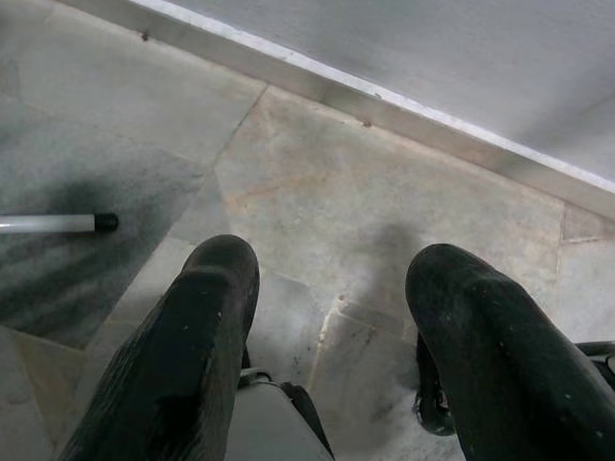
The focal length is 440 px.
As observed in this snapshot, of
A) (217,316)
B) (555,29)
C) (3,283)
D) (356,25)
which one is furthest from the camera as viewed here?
(3,283)

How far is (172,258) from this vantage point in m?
0.643

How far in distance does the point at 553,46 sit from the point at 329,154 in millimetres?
339

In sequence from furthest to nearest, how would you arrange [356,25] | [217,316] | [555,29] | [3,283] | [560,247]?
[560,247], [3,283], [356,25], [555,29], [217,316]

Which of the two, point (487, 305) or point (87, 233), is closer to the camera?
point (487, 305)

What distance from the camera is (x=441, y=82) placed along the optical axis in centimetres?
57.1

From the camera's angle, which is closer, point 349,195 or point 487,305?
point 487,305

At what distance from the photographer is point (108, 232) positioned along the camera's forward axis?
639 mm

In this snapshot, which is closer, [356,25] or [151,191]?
[356,25]

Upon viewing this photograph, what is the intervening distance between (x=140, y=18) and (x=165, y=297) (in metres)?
0.711

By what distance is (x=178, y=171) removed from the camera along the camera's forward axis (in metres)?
0.664

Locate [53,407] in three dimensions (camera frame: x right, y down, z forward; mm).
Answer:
(-350, 244, 594)

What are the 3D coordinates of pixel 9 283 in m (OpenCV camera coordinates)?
(-0.426, 0.076, 0.612)

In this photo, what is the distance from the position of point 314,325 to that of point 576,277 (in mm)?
451

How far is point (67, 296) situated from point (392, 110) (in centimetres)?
55.1

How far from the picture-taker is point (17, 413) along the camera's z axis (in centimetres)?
58.7

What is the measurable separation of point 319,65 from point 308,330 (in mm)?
390

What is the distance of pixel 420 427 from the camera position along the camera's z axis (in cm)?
64.9

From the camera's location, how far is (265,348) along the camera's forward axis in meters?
0.636

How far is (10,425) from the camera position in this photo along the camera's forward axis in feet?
1.918

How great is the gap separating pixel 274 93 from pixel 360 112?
14.4cm

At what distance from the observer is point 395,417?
0.647 meters

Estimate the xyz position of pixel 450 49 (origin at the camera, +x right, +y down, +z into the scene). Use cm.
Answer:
(16.9, -21.4, 50.9)
